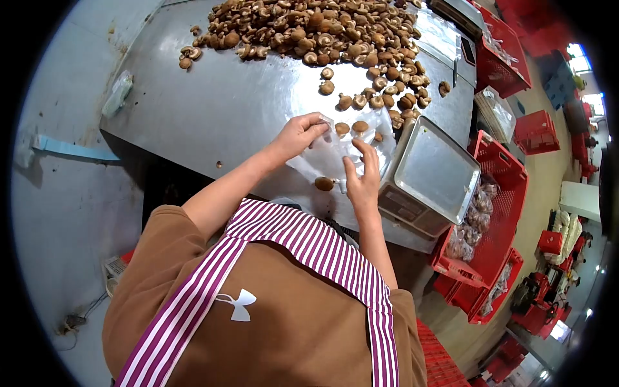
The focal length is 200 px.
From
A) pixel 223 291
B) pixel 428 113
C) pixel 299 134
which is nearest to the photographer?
pixel 223 291

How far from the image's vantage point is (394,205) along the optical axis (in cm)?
59.0

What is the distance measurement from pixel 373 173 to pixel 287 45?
1.761 ft

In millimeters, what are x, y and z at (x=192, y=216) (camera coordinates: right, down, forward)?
(-213, 41, 299)

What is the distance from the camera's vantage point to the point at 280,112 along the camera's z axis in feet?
1.917

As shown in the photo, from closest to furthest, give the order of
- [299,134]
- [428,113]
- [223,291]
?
[223,291] → [299,134] → [428,113]

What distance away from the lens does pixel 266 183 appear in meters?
0.624

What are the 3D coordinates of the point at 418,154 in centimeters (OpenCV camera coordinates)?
(30.8, -11.3, 52.0)

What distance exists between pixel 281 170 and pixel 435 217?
1.810 feet

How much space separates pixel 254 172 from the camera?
0.348 metres

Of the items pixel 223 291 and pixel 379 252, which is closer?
pixel 223 291

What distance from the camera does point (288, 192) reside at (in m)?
0.628

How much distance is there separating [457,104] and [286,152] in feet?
2.429

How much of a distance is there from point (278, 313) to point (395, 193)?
1.607 ft

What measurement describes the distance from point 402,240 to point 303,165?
448 mm

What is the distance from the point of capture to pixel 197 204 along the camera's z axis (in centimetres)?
30.5

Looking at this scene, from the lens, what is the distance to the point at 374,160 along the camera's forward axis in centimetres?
38.8

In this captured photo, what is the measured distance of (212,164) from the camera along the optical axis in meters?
0.595

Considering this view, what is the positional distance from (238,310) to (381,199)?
20.62 inches

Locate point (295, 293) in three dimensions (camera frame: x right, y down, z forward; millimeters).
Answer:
(-21, 114, 203)

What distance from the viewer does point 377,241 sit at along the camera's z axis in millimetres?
391

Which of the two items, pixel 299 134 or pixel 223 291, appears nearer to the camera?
pixel 223 291
